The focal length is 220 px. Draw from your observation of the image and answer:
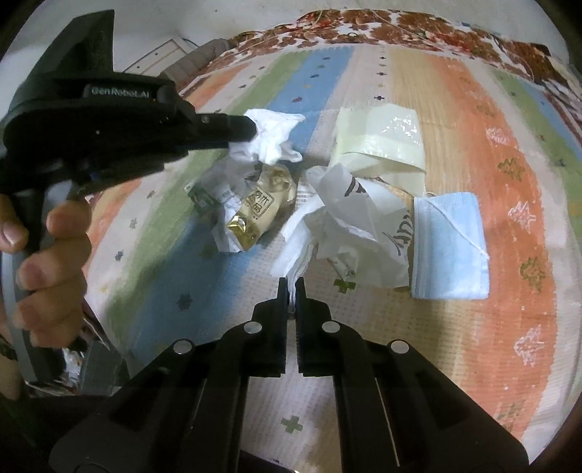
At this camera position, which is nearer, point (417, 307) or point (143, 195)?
point (417, 307)

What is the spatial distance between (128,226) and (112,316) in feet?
0.50

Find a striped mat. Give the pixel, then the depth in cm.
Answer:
(454, 327), 12.0 cm

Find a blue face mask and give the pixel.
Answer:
[447,243]

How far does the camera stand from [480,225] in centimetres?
13.0

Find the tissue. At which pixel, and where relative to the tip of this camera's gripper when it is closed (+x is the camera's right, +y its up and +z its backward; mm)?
(276,134), offset (-9, 95, 2)

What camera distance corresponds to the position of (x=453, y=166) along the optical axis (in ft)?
0.63

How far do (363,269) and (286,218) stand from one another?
9.2 cm

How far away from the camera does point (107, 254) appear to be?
291mm

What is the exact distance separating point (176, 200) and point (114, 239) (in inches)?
6.13

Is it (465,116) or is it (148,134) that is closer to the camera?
(148,134)

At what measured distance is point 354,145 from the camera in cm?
15.7

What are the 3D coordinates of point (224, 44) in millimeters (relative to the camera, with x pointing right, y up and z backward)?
(-311, 896, -765)

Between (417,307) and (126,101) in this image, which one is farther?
(417,307)

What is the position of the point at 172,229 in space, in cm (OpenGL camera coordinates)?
(-15.2, 0.1, -26.4)

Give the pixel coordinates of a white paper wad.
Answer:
[298, 254]

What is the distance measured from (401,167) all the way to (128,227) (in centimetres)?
39.1

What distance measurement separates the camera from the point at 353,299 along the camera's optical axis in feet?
0.51

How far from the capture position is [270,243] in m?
0.21

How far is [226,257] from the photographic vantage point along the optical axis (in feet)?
0.70

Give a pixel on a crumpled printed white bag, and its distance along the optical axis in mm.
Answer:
[363,226], 111 mm

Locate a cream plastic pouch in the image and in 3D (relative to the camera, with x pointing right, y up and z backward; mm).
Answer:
[382, 145], at (71, 64, -150)

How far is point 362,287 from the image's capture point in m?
0.16
